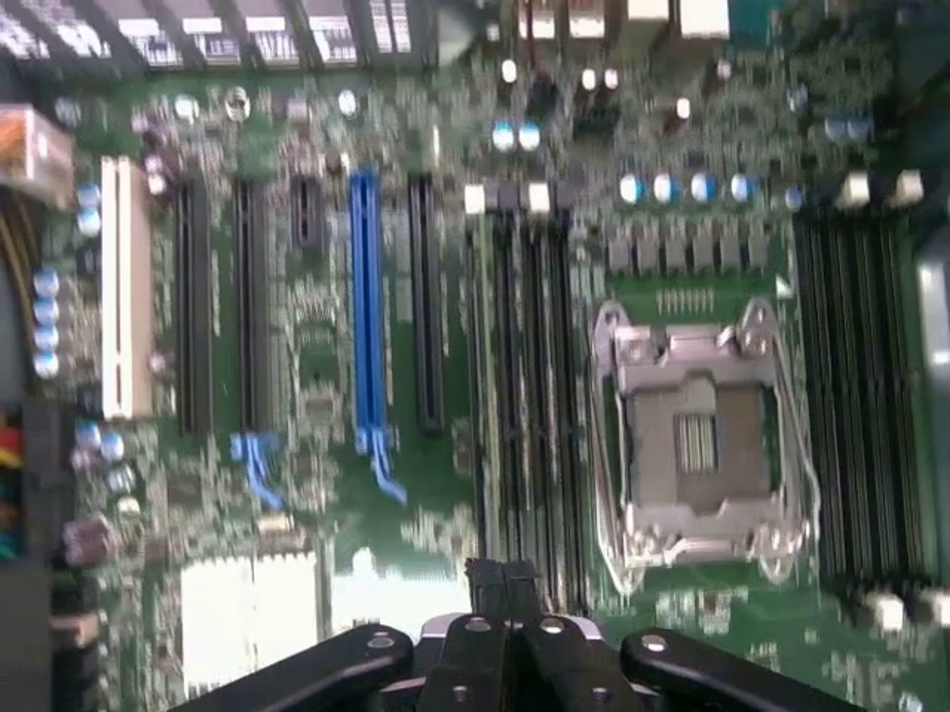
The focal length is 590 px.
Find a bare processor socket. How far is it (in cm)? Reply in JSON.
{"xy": [698, 438], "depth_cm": 20.9}
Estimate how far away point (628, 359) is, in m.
0.21
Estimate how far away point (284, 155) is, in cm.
21.1
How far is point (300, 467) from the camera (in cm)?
20.4
